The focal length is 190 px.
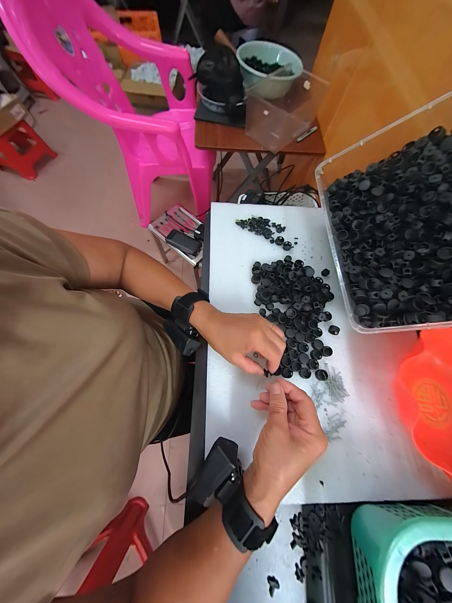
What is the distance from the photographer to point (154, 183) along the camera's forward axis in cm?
145.6

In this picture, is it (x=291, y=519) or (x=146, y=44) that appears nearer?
(x=291, y=519)

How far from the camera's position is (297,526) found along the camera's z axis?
260mm

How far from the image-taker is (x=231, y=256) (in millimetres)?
384

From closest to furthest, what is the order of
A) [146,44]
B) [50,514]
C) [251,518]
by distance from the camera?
[50,514] → [251,518] → [146,44]

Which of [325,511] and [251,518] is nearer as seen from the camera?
[251,518]

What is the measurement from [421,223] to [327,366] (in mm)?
263

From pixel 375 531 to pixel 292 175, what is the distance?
173.4cm

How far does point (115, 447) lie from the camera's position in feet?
0.678

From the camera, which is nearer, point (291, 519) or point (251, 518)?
point (251, 518)

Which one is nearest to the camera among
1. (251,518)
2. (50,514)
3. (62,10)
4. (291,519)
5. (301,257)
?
(50,514)

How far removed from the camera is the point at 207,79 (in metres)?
0.864

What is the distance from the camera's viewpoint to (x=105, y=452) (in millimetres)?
197

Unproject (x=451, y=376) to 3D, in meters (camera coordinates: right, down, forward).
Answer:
(0.379, 0.126, 0.324)

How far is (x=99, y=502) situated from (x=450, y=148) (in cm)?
61.3

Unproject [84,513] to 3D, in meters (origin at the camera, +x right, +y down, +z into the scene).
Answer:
(-0.127, 0.190, 0.173)

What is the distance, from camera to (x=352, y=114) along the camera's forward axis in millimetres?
827

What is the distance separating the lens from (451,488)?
0.278 meters

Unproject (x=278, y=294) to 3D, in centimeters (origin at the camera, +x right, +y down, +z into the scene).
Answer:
(9.5, -1.2, 34.8)

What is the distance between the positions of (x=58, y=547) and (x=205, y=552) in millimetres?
136

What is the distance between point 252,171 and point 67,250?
1062 millimetres

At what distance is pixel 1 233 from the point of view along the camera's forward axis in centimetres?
17.7

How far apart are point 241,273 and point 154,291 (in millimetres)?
161
